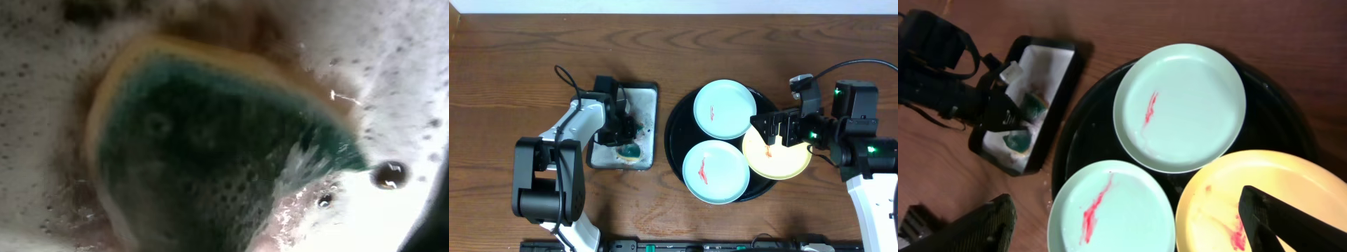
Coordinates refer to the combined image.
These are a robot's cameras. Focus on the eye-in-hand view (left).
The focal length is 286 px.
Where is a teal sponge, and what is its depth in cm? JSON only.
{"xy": [214, 158], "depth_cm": 6.3}
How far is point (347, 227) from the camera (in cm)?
9.8
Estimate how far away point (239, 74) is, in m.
0.062
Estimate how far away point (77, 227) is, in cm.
7.3
